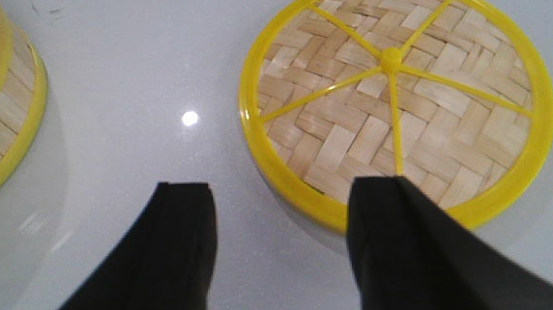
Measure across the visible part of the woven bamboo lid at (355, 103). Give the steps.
Real size ≈ 21.6 cm
Edges: (240, 108), (552, 96)
Size in the image = √((552 - 240)² + (108 - 96)²) = 312 px
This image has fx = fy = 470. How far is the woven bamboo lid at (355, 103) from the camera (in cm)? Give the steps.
Depth = focal length · real size / size in the image = 470 · 21.6 / 312 = 32.5 cm
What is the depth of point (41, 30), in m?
0.435
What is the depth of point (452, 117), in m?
0.312
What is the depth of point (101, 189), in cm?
34.4
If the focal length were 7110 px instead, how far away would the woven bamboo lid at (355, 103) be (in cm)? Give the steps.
Depth = focal length · real size / size in the image = 7110 · 21.6 / 312 = 492.2 cm
